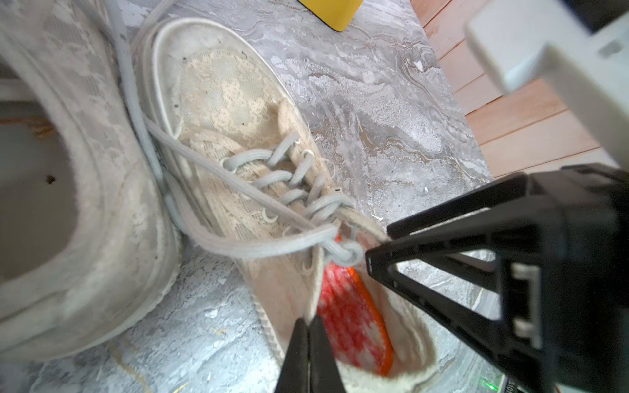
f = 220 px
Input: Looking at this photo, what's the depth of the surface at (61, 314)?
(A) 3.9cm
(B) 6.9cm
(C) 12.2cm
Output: B
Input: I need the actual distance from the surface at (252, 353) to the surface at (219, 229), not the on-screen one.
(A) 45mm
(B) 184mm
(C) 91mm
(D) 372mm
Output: C
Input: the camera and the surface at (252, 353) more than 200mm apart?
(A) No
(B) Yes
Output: A
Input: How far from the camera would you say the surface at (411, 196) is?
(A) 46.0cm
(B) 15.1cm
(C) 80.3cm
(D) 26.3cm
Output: D
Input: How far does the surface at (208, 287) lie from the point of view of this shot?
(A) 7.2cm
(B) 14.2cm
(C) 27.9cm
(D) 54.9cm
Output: B
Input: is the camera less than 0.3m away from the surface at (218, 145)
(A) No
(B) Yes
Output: B
